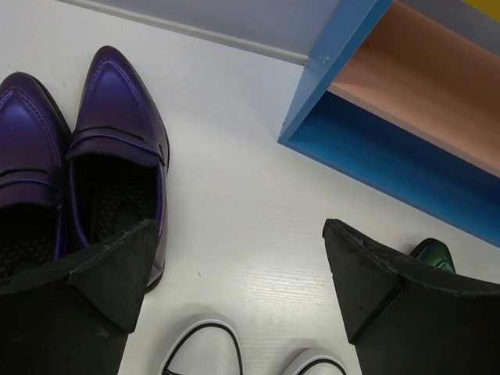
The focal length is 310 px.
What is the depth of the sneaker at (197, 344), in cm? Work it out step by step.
Physical size ~ 6.4 cm
Endpoints: (173, 344), (239, 344)
Size in the image = 239 - 173 = 66 px
Depth = focal length * physical size / size in the image = 310 * 6.4 / 66 = 30.1 cm
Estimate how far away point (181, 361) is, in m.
0.288
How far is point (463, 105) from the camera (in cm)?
37.2
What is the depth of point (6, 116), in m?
0.305
